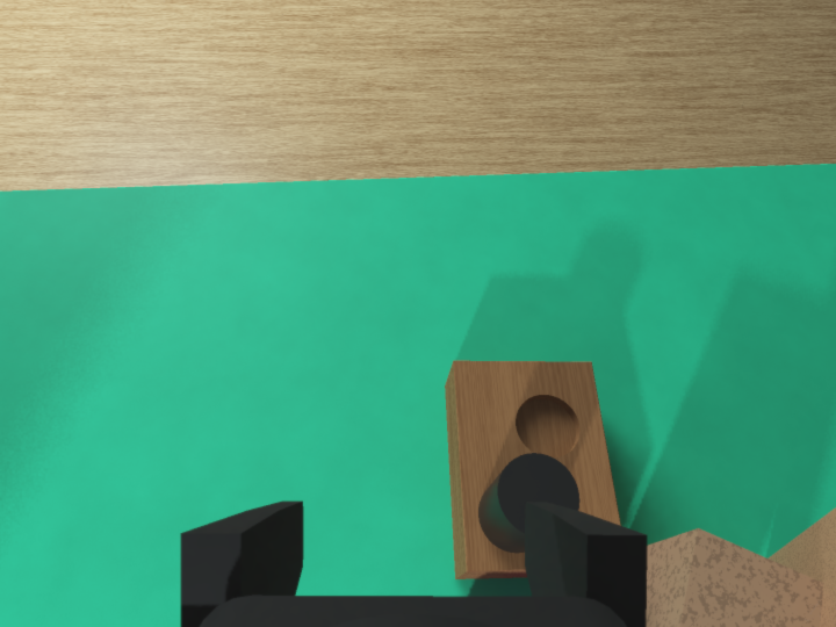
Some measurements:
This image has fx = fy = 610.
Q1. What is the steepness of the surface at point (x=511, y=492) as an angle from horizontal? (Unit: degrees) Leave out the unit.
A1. 0

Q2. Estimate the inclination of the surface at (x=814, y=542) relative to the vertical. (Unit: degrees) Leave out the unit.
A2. 15

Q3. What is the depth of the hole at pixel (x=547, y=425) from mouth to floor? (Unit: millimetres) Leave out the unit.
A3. 9

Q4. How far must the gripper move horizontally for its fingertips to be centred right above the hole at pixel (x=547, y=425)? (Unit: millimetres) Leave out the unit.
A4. 140

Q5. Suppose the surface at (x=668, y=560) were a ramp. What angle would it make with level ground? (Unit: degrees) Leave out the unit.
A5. 90

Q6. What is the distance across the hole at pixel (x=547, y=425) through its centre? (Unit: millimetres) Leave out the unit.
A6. 42

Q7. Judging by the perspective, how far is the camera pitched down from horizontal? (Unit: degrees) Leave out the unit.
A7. 61

